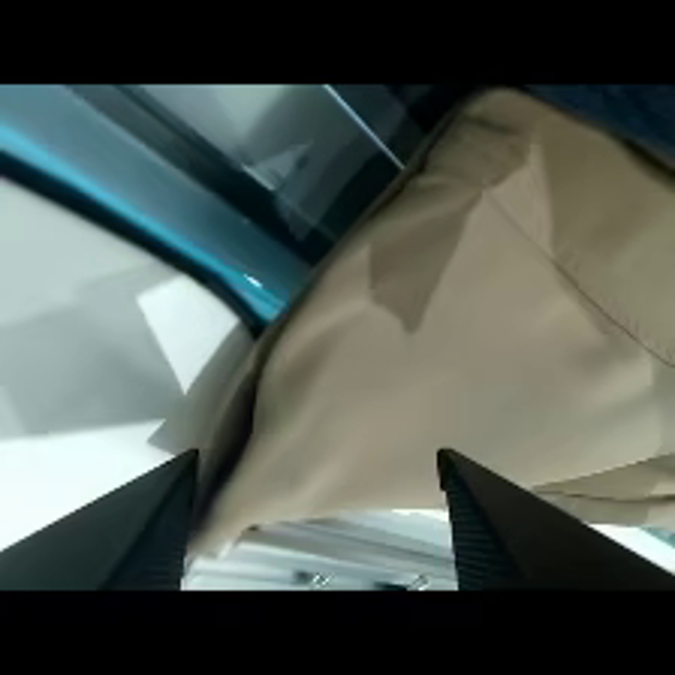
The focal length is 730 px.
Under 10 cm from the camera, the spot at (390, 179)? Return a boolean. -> false
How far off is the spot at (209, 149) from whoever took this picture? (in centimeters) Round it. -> 15 cm
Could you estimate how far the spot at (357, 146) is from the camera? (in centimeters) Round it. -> 17 cm
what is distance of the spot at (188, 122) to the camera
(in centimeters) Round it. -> 15 cm
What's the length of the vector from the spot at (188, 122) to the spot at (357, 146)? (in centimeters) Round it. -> 4 cm
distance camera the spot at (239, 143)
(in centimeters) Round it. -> 16 cm
